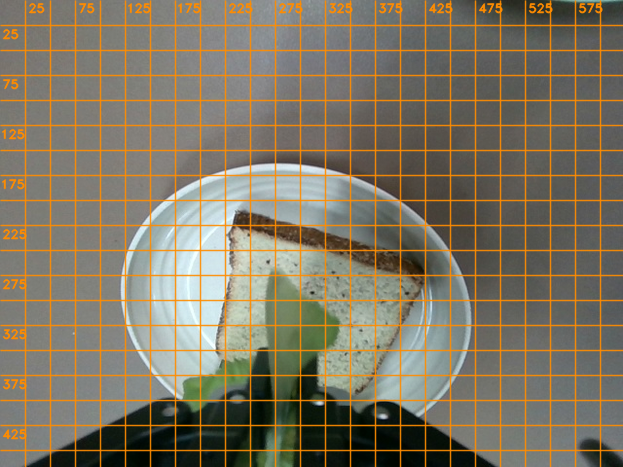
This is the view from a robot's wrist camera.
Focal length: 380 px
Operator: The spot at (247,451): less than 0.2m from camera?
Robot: Yes.
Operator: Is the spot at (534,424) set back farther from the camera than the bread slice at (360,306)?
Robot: Yes.
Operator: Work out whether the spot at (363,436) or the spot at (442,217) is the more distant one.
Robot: The spot at (442,217).
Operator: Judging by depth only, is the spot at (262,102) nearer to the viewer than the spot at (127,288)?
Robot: Yes.
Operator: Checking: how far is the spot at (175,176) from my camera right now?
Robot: 0.211m.
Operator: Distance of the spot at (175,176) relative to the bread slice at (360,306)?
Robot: 0.127m.
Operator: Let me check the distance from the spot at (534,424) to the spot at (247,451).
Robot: 0.246m.
